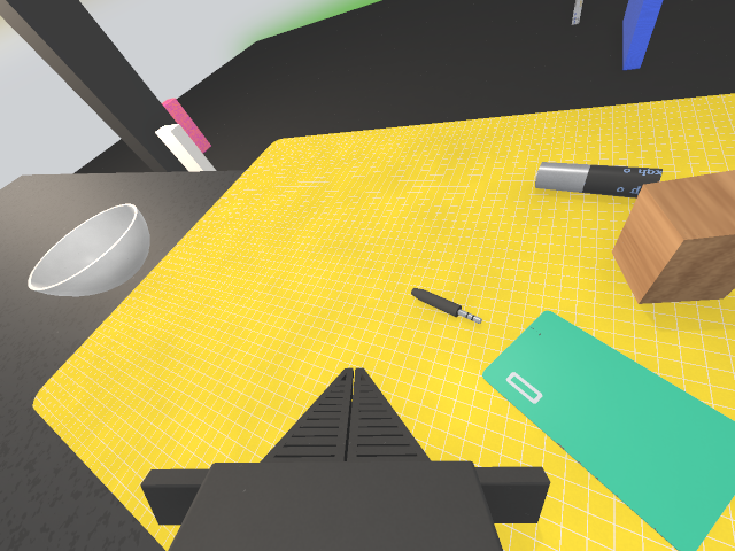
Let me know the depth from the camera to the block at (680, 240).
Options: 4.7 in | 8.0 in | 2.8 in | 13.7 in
4.7 in
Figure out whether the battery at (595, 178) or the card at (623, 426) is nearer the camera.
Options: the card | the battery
the card
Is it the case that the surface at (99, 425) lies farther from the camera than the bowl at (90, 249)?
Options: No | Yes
No
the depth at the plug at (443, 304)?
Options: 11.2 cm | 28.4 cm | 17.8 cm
17.8 cm
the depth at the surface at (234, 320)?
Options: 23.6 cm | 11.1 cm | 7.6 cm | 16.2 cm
23.6 cm
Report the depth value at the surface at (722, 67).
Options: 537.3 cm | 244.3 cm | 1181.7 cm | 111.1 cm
111.1 cm
